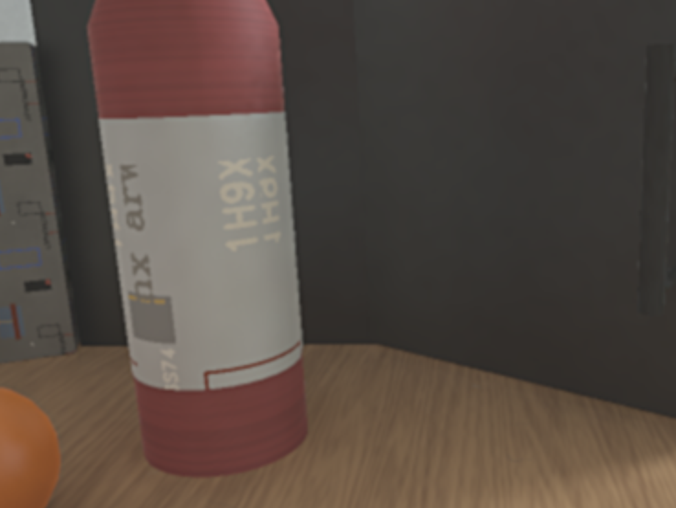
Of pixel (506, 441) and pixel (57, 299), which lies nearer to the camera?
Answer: pixel (506, 441)
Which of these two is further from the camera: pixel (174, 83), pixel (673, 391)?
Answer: pixel (673, 391)
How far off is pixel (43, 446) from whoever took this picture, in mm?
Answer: 272 mm
